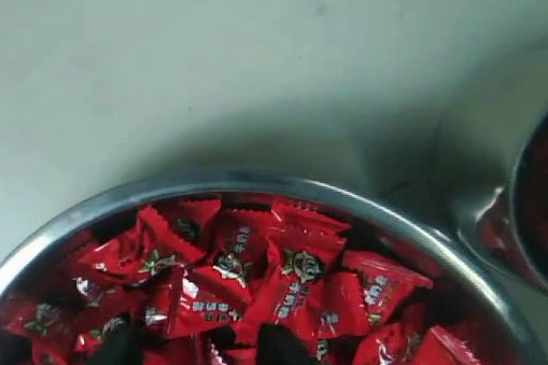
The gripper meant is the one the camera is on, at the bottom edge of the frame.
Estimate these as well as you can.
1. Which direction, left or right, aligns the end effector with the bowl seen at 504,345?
Right
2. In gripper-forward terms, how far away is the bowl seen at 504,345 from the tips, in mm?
About 52 mm
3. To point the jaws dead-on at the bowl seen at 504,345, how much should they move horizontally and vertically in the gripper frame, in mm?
102 mm to the right / 30 mm down
